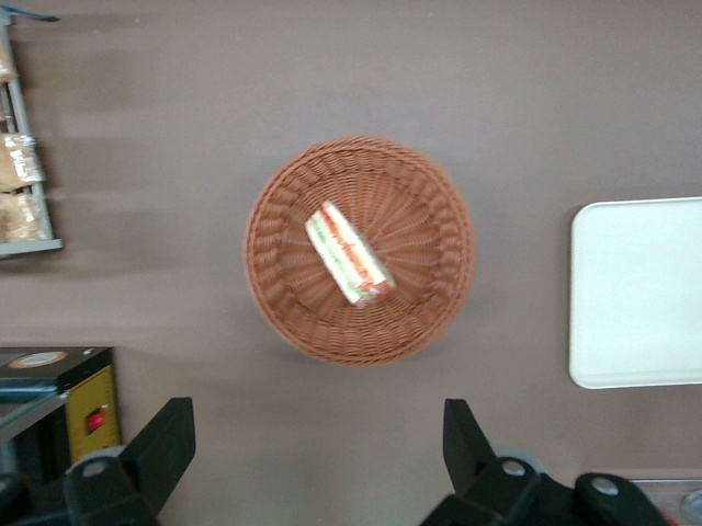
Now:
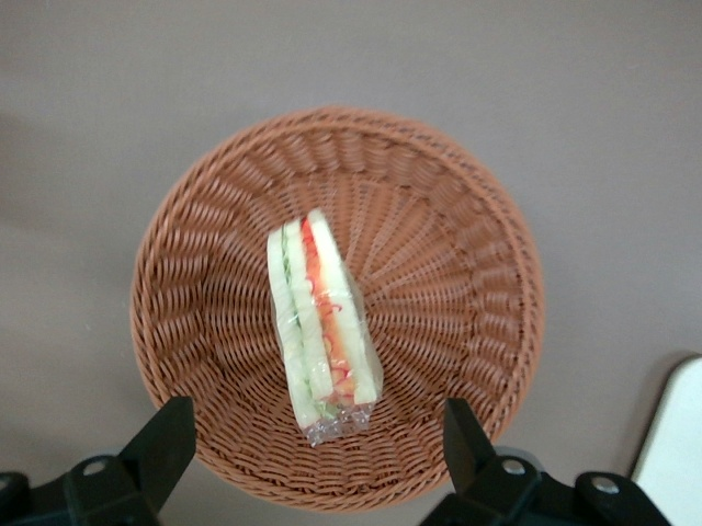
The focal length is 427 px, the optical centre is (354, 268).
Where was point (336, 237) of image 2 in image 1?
[342, 211]
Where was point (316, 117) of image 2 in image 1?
[309, 153]
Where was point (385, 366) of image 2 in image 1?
[394, 274]
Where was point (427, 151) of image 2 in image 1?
[372, 148]
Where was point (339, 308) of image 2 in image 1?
[354, 245]
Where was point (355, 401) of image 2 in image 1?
[375, 283]
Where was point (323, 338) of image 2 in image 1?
[350, 261]
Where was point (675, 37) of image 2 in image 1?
[496, 27]
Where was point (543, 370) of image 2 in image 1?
[491, 247]
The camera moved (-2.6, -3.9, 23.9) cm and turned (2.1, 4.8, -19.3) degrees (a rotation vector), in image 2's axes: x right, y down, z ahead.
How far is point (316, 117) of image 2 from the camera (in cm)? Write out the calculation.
Same point in image 1: (309, 153)
Lens distortion: small
Without the rotation = (309, 153) rotated by (-2.1, -4.8, 19.3) degrees = (312, 154)
Parallax in y = 154 - 117 = 37 px
Pixels from centre = 154 - 268 = -114 px
Depth = (focal length × move down - pixels from centre × move ahead) / parallax = (427 × (-3.9) - (-114) × 23.9) / 37 = (-1665.3 - (-2724.6)) / 37 = 1059.3 / 37 = 28.6 cm
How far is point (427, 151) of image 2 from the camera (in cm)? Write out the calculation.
Same point in image 1: (372, 148)
Lens distortion: small
Without the rotation = (372, 148) rotated by (-2.1, -4.8, 19.3) degrees = (372, 171)
Parallax in x = 372 - 427 = -55 px
Pixels from centre = 372 - 354 = 18 px
Depth = (focal length × move right - pixels from centre × move ahead) / parallax = (427 × (-2.6) - 18 × 23.9) / (-55) = (-1110.2 - 430.2) / (-55) = -1540.4 / (-55) = 28.0 cm
